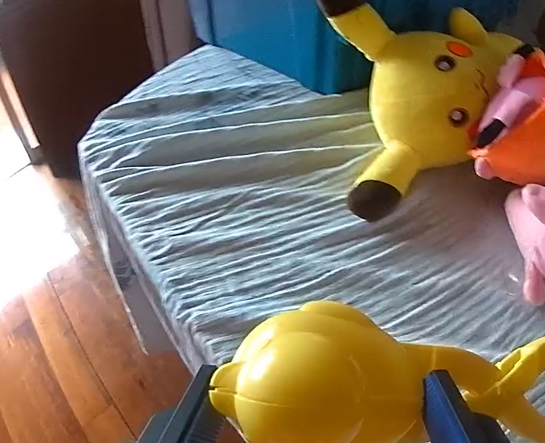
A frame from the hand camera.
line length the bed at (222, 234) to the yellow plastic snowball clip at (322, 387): 27.1 cm
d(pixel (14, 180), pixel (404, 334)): 195.3 cm
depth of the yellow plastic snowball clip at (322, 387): 8.9 cm
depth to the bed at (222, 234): 35.4 cm
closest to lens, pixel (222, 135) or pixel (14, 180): Pixel (222, 135)
